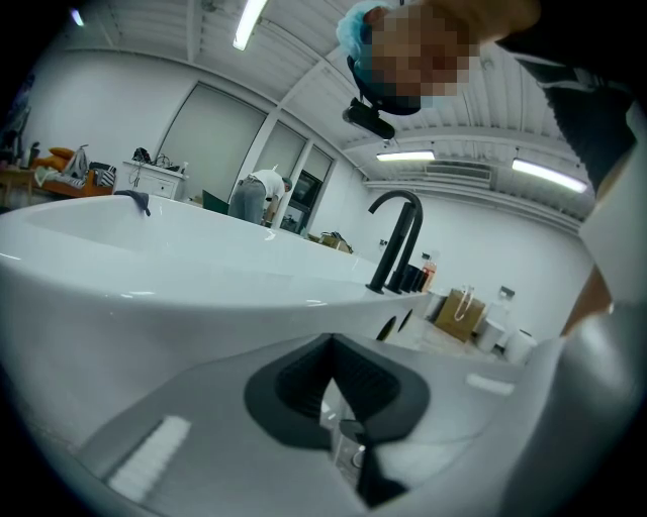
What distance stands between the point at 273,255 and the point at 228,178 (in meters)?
2.593

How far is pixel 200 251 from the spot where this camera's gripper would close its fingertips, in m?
0.681

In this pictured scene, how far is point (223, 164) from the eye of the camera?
85.62 inches

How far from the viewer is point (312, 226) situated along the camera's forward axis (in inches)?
136.16

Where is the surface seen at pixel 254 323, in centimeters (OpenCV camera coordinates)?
(-5.5, 5.1, 10.6)

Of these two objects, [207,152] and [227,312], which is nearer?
[227,312]

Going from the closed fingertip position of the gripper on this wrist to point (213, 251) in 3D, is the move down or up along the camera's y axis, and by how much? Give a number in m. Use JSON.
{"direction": "up", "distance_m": 0.079}

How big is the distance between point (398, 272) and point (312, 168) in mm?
3498

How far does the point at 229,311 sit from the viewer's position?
9.2 centimetres

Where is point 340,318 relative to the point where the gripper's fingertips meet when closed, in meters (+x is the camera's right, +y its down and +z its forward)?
(0.010, 0.023, 0.073)

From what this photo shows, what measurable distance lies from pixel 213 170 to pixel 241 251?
2.633m

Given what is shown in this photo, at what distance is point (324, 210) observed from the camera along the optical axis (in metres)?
3.488

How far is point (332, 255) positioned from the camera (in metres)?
1.117

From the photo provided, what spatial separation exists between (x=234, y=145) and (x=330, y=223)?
2639 millimetres

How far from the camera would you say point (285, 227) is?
3.335 metres

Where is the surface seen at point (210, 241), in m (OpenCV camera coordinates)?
(-0.494, -0.069, 0.561)

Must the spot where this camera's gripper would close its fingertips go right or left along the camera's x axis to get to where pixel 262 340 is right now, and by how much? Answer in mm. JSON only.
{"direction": "left", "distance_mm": 63}

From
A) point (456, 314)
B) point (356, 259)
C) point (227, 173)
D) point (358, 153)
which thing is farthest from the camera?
point (358, 153)

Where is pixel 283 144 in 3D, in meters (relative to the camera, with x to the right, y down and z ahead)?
(-0.856, -2.290, 2.605)

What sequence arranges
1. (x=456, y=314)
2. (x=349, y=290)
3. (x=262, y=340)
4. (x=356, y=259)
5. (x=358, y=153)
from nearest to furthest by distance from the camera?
(x=262, y=340)
(x=349, y=290)
(x=356, y=259)
(x=456, y=314)
(x=358, y=153)

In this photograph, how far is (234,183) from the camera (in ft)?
7.915

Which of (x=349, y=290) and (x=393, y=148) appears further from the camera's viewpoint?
(x=393, y=148)

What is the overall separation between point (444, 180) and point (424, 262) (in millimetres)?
1677

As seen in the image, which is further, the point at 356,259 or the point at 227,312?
the point at 356,259

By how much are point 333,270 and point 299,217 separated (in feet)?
8.695

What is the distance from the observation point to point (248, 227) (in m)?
0.679

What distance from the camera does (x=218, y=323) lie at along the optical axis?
90 mm
